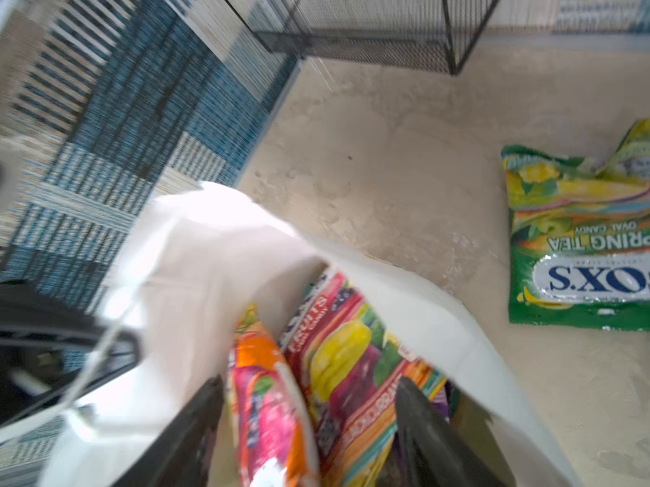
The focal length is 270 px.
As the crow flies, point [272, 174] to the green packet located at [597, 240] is 428 mm.
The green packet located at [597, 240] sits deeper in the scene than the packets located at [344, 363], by 74 mm.
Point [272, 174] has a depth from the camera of 499 mm.
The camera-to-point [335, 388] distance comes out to 160 mm.
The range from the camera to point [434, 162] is 358 mm.
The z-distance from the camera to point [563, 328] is 262 mm.
